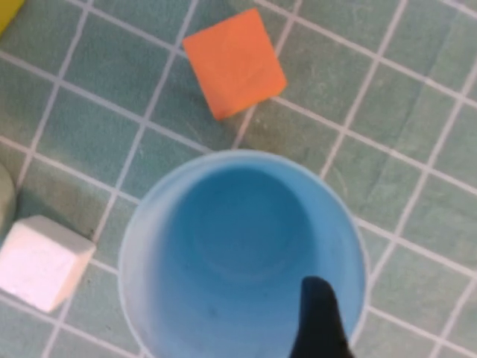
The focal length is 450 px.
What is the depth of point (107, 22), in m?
0.23
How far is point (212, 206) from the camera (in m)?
0.23
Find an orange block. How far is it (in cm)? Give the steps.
Location: (235, 62)
Endpoints: (218, 23), (253, 105)
Span in the image = sqrt((253 - 218)^2 + (105 - 23)^2) = 89 px
Actual span ≈ 3.8 cm
Distance = focal length * actual span / span in the image = 450 * 3.8 / 89 = 19.2 cm
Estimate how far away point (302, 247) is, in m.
0.22
